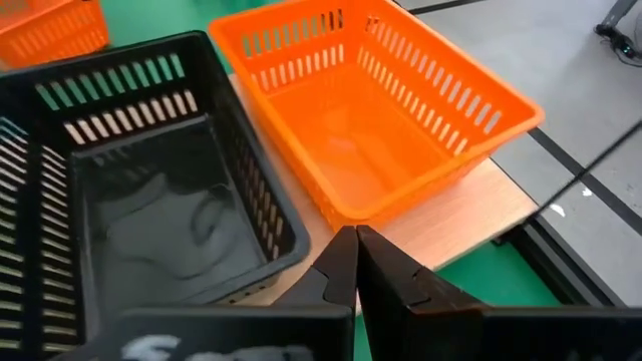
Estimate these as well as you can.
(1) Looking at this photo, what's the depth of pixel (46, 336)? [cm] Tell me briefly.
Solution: Pixel (46, 336) sits 13.1 cm from the camera.
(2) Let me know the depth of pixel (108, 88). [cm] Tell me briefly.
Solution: Pixel (108, 88) is at a depth of 18.7 cm.
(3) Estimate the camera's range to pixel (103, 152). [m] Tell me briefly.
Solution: From where the picture was taken, pixel (103, 152) is about 0.204 m away.
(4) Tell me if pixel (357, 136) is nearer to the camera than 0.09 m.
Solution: no
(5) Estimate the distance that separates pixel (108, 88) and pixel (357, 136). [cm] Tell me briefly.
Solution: Taking depth into account, pixel (108, 88) and pixel (357, 136) are 15.3 cm apart.
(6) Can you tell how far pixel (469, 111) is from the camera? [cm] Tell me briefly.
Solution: Pixel (469, 111) sits 18.1 cm from the camera.
